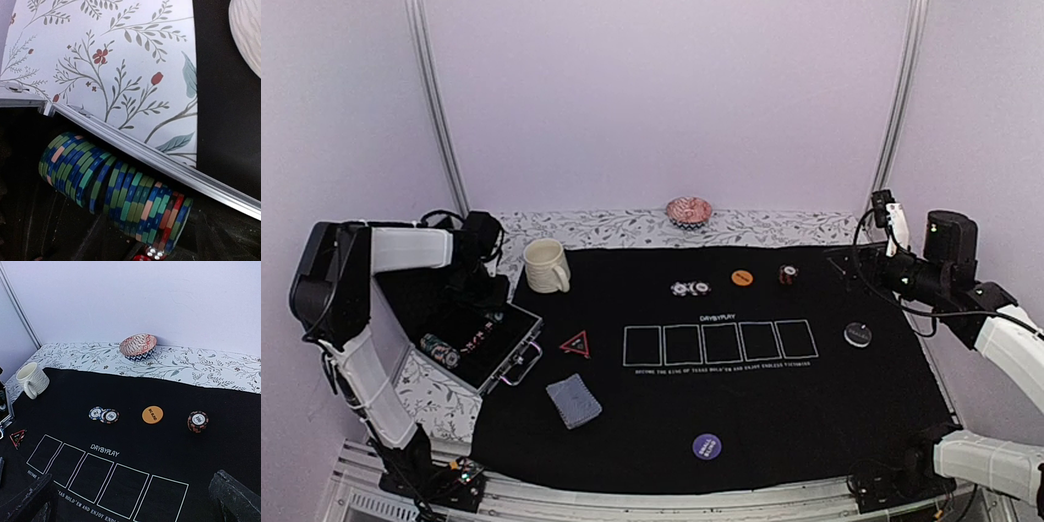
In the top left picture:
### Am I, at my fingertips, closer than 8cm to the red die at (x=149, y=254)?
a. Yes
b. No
a. Yes

